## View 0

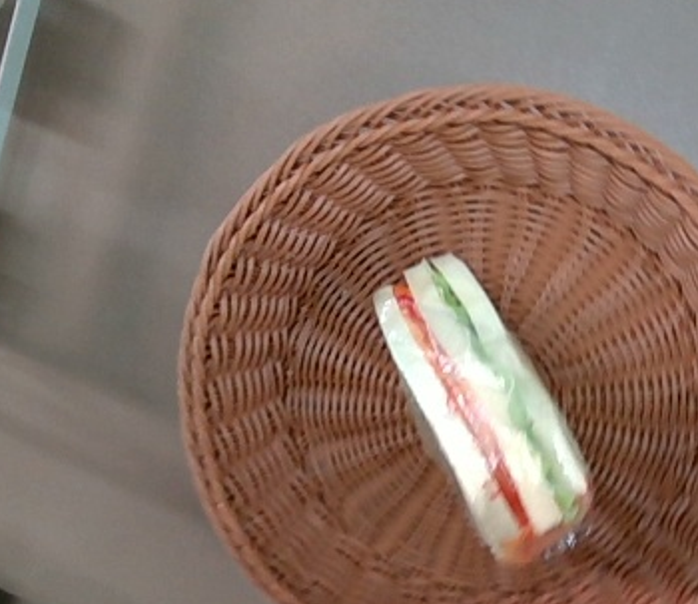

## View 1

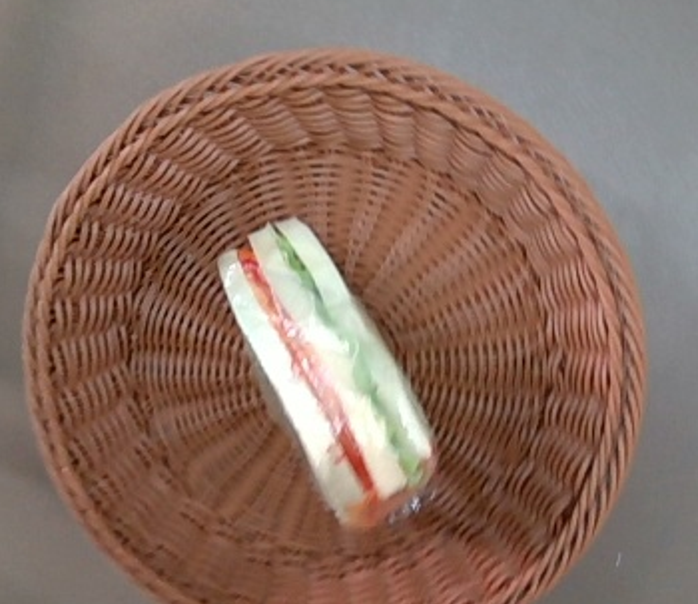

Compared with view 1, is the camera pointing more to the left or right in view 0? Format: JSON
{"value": "left"}
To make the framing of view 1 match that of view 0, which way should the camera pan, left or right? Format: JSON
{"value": "left"}
